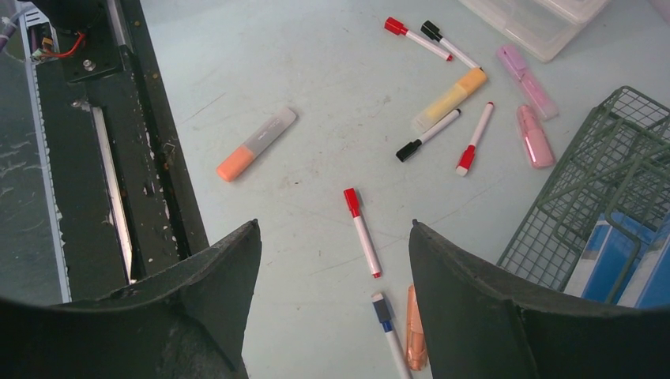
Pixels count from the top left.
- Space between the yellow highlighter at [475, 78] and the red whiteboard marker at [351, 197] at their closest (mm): 117
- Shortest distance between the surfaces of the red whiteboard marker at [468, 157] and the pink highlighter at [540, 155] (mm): 33
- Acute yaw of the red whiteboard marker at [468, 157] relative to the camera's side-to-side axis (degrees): 61
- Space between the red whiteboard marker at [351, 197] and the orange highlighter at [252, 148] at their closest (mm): 108
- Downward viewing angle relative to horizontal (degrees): 73
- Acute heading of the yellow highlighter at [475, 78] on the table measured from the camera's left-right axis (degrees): 40
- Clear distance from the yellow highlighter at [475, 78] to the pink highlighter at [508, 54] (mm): 38
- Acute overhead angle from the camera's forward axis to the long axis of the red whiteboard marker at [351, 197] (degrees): 20
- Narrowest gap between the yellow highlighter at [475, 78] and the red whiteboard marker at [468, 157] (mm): 24
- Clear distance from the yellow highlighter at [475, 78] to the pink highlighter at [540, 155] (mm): 56
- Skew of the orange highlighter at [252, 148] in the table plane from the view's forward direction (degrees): 37
